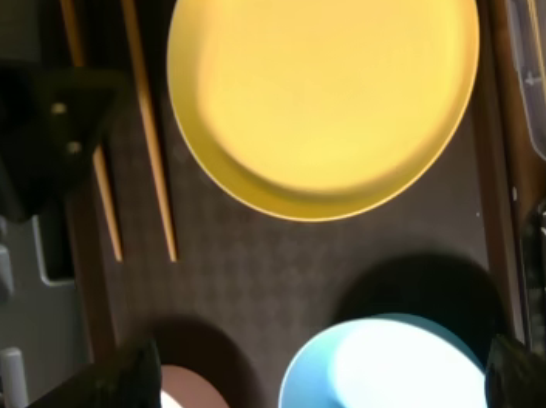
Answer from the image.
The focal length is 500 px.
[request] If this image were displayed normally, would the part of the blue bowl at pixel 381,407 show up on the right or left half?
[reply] right
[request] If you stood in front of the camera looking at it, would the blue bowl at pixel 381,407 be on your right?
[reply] no
